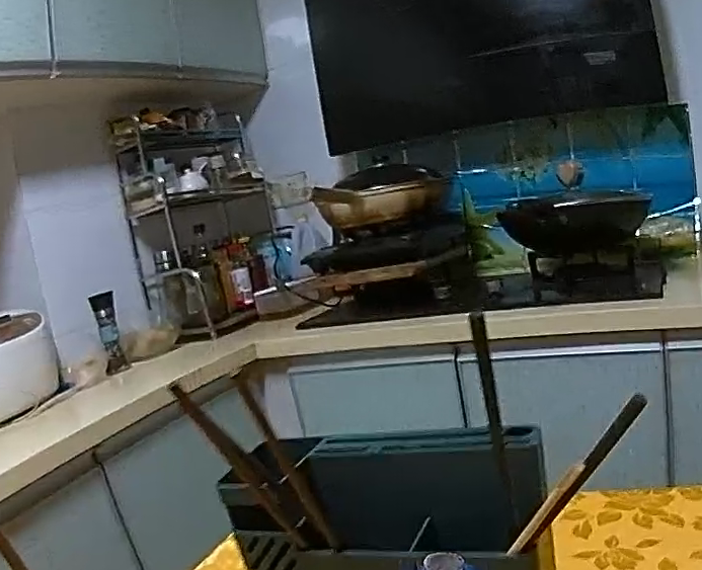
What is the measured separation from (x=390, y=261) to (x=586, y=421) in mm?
497

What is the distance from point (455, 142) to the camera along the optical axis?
1569mm

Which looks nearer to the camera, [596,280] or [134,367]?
[596,280]

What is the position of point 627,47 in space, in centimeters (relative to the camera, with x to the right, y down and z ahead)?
(57.2, -55.6, 121.7)

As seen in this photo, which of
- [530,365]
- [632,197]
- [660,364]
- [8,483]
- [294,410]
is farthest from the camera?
[294,410]

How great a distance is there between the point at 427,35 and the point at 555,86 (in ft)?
1.076

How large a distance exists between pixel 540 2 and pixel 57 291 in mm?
1244

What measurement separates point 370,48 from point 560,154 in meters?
0.535

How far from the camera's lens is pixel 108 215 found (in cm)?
146.4

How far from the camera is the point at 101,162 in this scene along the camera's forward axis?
1458 millimetres

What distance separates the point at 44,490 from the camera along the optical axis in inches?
31.85

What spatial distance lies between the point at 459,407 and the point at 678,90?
0.919m

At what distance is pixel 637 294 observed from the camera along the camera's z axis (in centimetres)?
98.7

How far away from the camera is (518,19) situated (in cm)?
131.7

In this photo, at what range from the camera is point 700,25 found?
48.34 inches

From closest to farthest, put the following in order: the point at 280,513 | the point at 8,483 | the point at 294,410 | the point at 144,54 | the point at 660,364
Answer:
the point at 280,513 < the point at 8,483 < the point at 660,364 < the point at 294,410 < the point at 144,54

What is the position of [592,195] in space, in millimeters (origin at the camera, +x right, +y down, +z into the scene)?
(440, -181, 1106)

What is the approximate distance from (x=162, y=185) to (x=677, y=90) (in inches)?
48.08

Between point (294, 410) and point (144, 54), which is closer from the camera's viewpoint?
point (294, 410)

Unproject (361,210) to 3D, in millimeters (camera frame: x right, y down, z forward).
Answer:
(19, -158, 1307)

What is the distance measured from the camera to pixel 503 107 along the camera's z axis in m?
1.375

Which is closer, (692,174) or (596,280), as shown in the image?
(596,280)

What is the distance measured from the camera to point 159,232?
1.553 m
